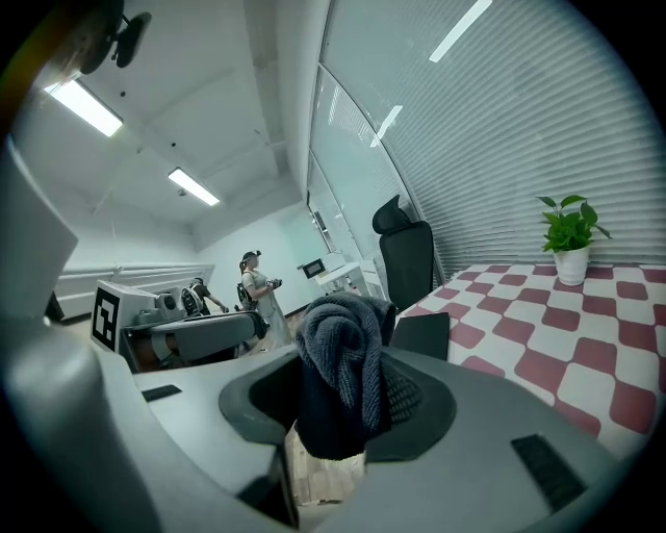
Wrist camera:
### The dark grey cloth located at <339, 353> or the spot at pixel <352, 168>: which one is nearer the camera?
The dark grey cloth located at <339, 353>

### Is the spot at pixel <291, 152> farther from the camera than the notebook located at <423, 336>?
Yes

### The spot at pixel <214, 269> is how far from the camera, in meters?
3.480 m

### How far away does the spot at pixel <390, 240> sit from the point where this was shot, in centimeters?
97.4 cm

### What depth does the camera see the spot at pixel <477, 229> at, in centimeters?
50.7 cm

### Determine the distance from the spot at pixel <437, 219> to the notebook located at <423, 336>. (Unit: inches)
24.6 in

